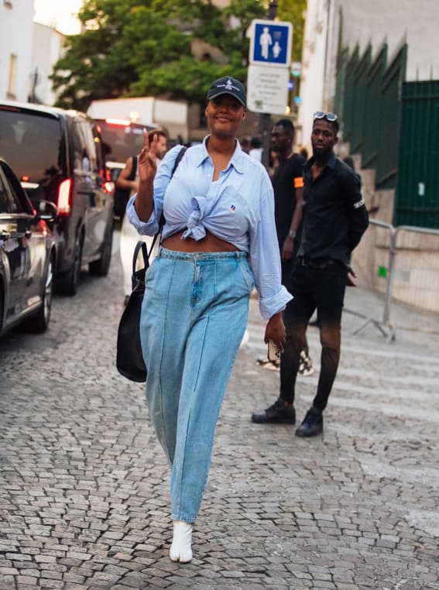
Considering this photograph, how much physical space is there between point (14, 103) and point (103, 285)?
3438mm

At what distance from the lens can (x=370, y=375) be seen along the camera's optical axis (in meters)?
10.5

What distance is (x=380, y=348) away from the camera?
41.1 feet

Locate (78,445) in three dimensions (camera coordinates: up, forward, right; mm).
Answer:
(-832, 6586, -778)

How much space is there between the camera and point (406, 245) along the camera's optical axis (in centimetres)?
1413

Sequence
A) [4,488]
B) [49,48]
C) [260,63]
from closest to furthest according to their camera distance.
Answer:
[4,488], [260,63], [49,48]

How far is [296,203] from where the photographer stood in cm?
912

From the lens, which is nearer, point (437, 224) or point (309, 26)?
point (437, 224)

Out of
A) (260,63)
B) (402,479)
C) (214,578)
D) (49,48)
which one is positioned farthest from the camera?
(49,48)

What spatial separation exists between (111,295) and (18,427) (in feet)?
22.9

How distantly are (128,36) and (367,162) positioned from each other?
3742 centimetres

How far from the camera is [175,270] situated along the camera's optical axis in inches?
186

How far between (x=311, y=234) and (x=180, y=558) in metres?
3.27

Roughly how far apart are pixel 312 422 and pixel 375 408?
144cm

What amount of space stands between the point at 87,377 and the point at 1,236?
1.21m

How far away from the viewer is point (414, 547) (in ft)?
17.2

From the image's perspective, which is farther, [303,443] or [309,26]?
[309,26]

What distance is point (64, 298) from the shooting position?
13.3 m

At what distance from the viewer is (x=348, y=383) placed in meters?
9.84

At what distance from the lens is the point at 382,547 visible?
5.17 m

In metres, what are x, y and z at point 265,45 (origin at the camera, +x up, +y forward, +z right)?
(3.10, 14.83, 0.57)

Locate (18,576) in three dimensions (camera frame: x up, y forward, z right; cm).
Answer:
(-102, 430, -73)

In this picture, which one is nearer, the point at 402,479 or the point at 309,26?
the point at 402,479
